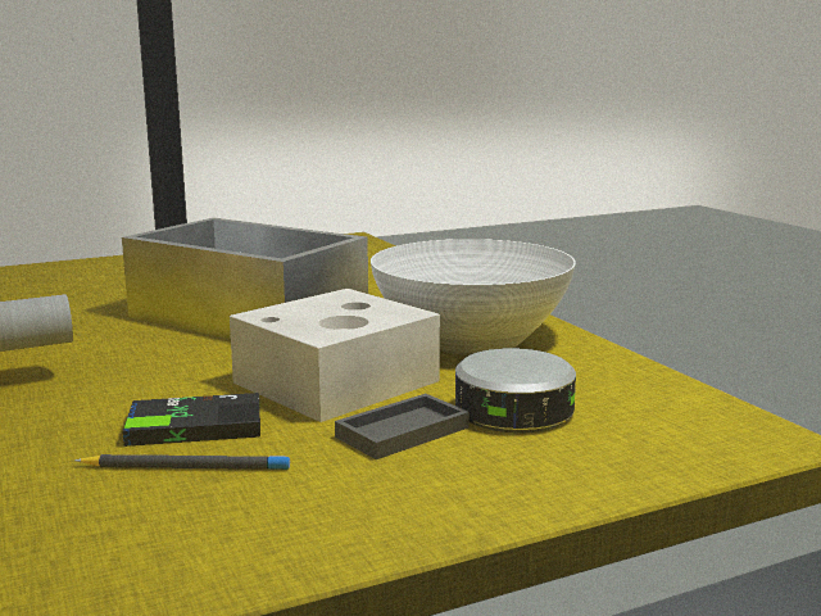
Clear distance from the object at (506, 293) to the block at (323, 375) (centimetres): 1.2 centimetres
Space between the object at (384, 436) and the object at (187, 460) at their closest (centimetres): 4.7 centimetres
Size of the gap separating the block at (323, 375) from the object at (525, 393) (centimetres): 3.9 centimetres
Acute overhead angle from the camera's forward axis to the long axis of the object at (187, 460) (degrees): 88°
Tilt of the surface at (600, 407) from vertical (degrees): 90°
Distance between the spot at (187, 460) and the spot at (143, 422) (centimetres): 6.2 centimetres
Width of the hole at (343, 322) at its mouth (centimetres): 3.8 centimetres
